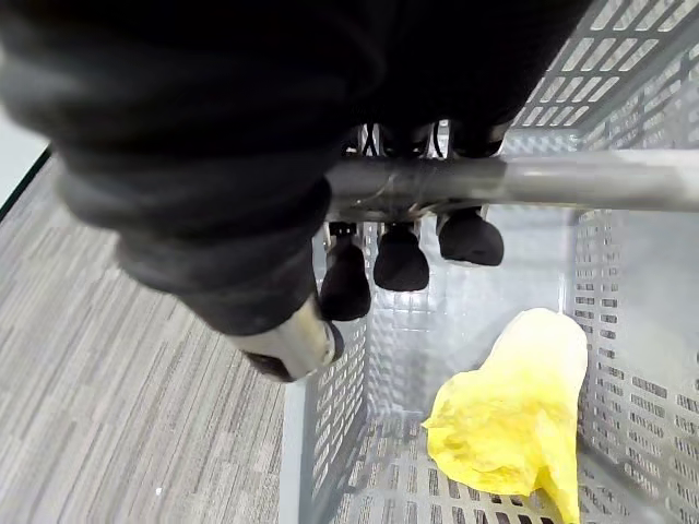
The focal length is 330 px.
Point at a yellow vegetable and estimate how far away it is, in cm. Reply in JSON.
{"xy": [513, 433], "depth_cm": 26.5}
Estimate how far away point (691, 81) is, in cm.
19.4
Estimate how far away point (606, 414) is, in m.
0.271
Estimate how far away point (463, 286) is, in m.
0.337
